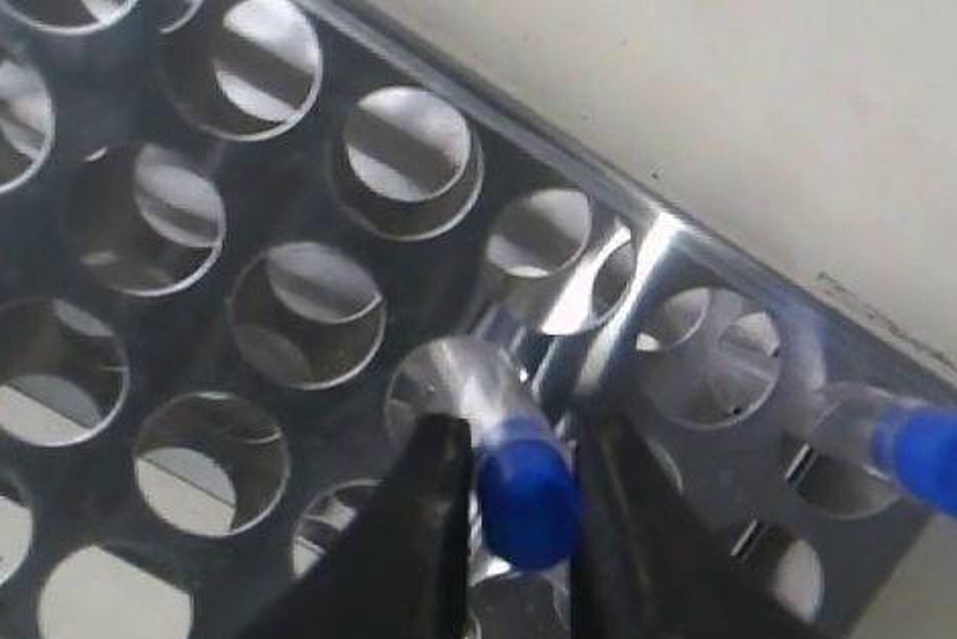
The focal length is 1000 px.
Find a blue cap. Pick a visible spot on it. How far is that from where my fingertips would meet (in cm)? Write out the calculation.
Where the fingertips would meet: pixel (525, 487), depth ≈ 12.0 cm
Blue cap: pixel (529, 501), depth ≈ 11.2 cm
Ahead = object depth − fingertip depth = 11.2 − 12.0 = -0.8 cm
Right of the fingertips ≈ 0.0 cm
Down from the fingertips ≈ -0.1 cm
Distance = √(ahead² + right² + down²) = √((-0.8)² + 0.0² + (-0.1)²) = 0.8 cm
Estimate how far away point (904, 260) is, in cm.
24.0
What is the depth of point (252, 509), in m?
0.149
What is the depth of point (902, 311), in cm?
24.2
